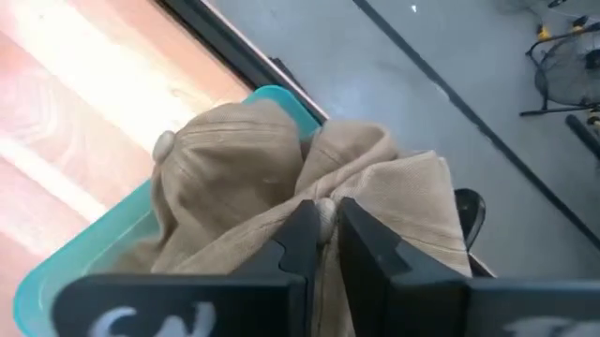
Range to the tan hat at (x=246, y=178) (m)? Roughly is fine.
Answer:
0.15 m
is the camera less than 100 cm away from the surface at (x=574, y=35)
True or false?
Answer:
False
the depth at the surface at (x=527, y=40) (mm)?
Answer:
2164 mm
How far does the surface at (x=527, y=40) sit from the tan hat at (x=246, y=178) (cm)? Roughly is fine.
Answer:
277 cm
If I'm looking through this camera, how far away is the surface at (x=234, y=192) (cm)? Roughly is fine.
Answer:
15 cm
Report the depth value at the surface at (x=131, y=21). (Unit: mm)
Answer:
249 mm
